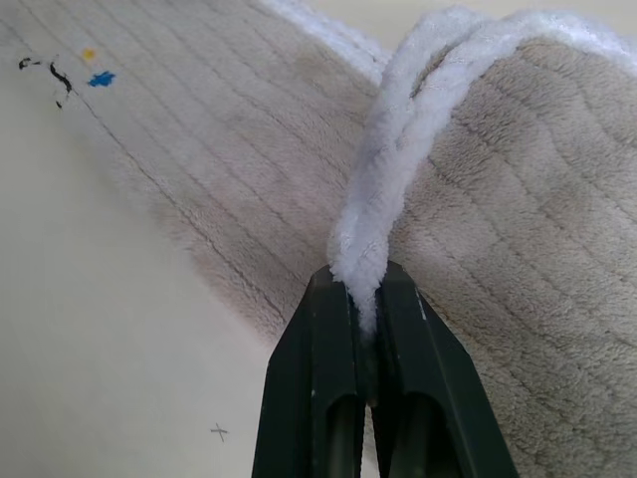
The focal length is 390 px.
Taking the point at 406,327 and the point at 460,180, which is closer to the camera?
the point at 406,327

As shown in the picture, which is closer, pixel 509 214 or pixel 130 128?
pixel 509 214

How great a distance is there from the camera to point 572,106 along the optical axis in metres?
0.098

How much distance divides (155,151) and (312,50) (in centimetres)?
7.1

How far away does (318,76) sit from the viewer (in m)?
0.144

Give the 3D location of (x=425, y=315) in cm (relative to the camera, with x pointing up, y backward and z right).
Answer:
(-1.3, -6.8, 1.9)

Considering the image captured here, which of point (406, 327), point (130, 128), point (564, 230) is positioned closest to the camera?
point (406, 327)

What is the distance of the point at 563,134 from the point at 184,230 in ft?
0.364

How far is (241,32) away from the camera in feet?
0.526

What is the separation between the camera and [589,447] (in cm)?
7.6

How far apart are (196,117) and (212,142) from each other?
0.015 metres

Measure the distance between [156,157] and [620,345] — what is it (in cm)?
14.5

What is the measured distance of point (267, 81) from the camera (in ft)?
0.480

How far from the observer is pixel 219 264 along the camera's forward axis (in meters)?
0.121

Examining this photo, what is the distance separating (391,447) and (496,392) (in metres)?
0.032

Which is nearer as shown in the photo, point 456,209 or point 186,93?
point 456,209

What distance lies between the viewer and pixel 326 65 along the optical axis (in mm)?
146

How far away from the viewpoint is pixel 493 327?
87 mm

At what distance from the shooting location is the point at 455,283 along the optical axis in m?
0.092

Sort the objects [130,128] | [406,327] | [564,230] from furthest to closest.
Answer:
1. [130,128]
2. [564,230]
3. [406,327]

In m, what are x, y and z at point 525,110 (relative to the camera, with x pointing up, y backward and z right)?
(0.032, -0.099, 0.054)

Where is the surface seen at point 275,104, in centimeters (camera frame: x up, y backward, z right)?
(4.8, -14.1, -1.4)

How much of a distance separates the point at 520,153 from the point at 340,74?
7.3cm
